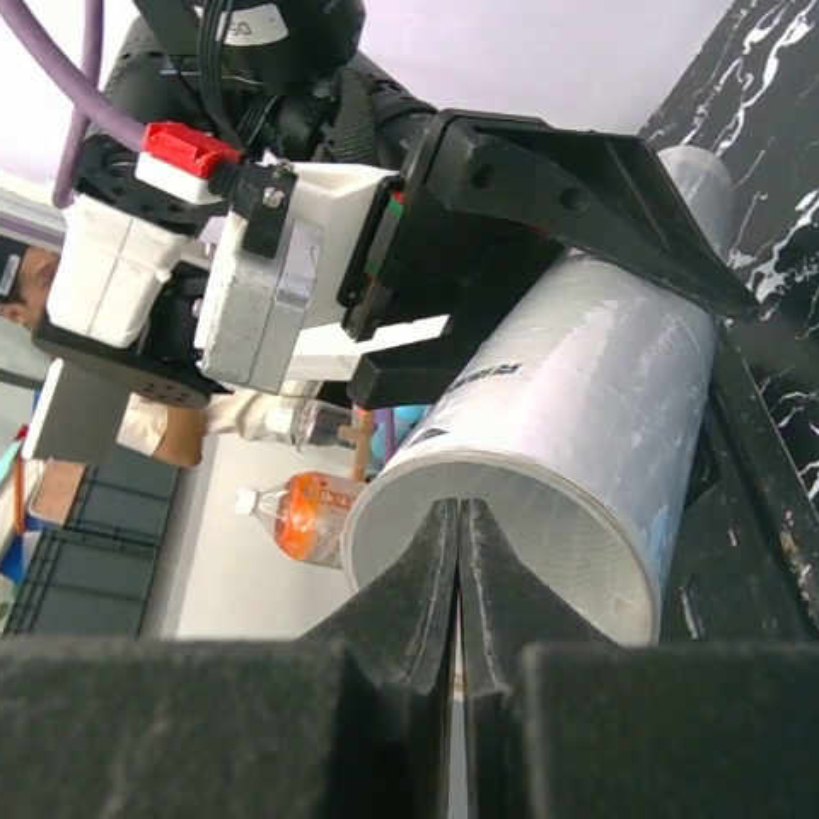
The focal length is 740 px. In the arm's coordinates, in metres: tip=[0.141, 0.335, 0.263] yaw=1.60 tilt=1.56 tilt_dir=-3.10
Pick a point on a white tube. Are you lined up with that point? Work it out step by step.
White tube: at (555, 435)
Where the gripper would land if lowered vertically: (590, 553)
Error right in the image ≈ 0.020 m (as if seen from straight overhead; perspective puts the point's pixel left of the landing spot)
Error up in the image ≈ 0.011 m
Image right, in the arm's axes = (cos(yaw), sin(yaw)) = (cos(1.60), sin(1.60)) = (-0.029, 1.000)
Image up, in the arm's axes = (-sin(yaw), cos(yaw)) = (-1.000, -0.029)
Move = error right × image right + error up × image up = 0.020 × (-0.029, 1.000) + 0.011 × (-1.000, -0.029) = (-0.012, 0.020) m
New position = tip + move = (0.141, 0.335) + (-0.012, 0.020) = (0.129, 0.355) m
Length of the move = √((-0.012)² + 0.020²) = 0.023 m
Lined up (within 0.02 m)? 0.023 ≥ 0.02, so no
